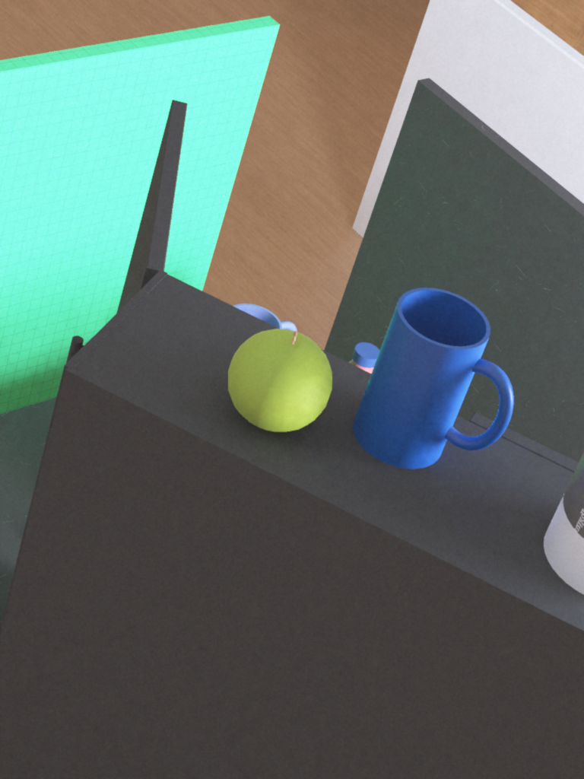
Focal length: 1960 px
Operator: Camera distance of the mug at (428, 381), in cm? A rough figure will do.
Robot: Somewhere near 133 cm.
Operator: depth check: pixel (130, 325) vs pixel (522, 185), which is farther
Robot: The farther one is pixel (522, 185).
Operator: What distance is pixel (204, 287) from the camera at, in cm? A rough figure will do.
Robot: Estimated at 413 cm.
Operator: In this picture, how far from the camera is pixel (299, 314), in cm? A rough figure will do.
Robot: Its depth is about 415 cm.
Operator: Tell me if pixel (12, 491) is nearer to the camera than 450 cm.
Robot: Yes
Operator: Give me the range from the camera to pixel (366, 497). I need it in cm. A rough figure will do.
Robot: 135 cm from the camera.
